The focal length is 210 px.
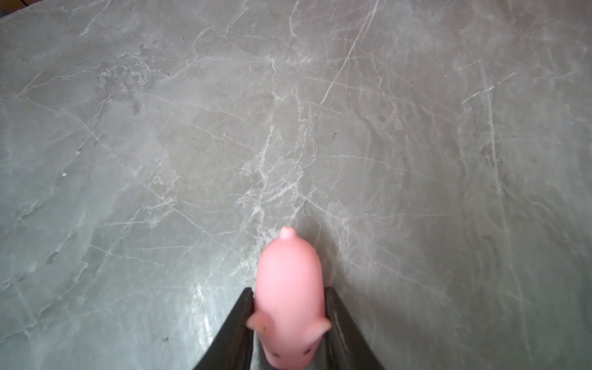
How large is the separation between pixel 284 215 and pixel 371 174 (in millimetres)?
54

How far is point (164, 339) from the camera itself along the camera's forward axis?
0.335 ft

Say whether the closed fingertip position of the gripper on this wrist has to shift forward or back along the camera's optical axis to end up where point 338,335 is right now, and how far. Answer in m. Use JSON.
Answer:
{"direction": "back", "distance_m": 0.026}

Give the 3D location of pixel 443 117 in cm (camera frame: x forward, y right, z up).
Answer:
(12.6, 9.4, 3.6)

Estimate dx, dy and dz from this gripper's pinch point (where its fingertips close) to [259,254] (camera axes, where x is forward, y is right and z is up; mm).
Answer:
(16, -17, 14)

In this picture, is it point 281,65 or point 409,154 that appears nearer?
point 409,154

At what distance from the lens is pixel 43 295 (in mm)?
116

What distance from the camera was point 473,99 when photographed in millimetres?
128

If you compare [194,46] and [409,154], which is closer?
[409,154]

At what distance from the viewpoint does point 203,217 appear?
0.12 meters

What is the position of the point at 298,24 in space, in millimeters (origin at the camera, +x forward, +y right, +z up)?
(169, 8, 119)

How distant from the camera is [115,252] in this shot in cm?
12.0

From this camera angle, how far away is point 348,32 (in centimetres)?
15.9

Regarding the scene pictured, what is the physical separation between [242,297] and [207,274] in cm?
3.4

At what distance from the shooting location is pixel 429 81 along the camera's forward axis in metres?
0.14

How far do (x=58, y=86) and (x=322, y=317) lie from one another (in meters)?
0.26

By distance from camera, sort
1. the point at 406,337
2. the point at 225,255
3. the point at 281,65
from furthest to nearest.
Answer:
the point at 281,65
the point at 225,255
the point at 406,337

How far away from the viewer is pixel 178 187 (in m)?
0.13

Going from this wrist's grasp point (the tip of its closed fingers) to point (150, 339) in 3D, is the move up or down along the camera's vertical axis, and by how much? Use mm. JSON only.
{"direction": "down", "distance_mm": 23}

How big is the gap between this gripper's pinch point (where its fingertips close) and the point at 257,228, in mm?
38

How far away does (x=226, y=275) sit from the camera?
0.11 m

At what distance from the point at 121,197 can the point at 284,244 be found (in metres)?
0.11

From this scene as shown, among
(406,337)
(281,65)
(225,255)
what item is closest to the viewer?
(406,337)

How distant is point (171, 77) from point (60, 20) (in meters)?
0.17

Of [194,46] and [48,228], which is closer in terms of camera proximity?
[48,228]

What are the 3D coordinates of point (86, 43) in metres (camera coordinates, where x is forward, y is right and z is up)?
(0.193, -0.189, 0.119)
